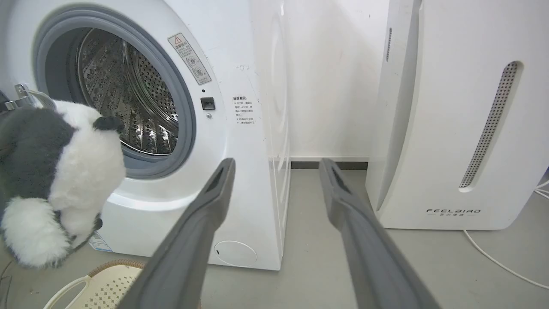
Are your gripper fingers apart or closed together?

Apart

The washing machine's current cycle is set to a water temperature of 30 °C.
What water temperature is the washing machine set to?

30 °C

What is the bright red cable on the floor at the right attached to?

The cable on the floor at the right is white, not red, and it seems to lead to the white appliance there.

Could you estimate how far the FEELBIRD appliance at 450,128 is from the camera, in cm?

45.5 cm

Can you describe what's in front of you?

My two gripper fingers point toward a gap between a white front-loading washing machine on the left and a white FEELBIRD appliance on the right. A fluffy black-and-white plush item is by the machine's drum opening, and part of a light-coloured basket sits on the grey floor below it.

